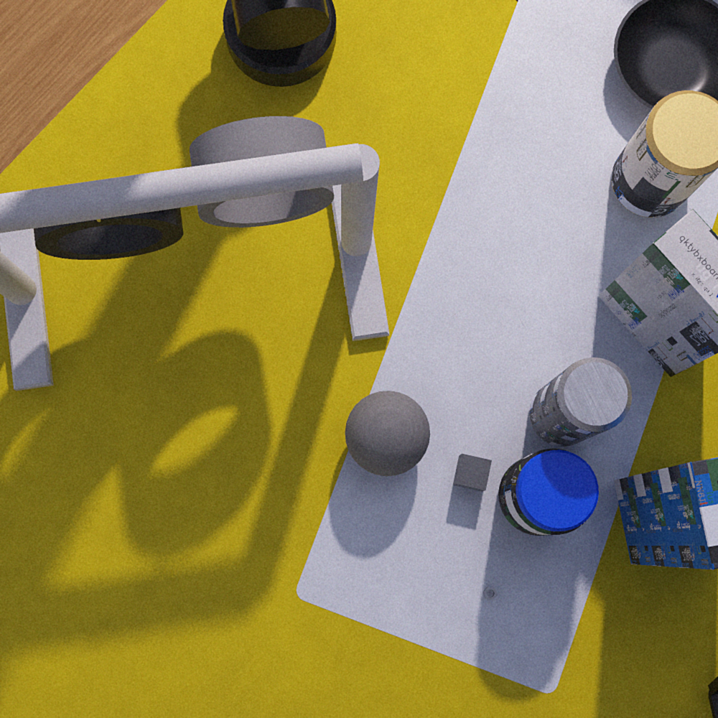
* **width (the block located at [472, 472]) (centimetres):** 2.6
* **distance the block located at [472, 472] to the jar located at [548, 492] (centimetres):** 8.9
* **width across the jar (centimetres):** 6.2
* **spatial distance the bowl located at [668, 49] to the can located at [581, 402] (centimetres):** 36.2
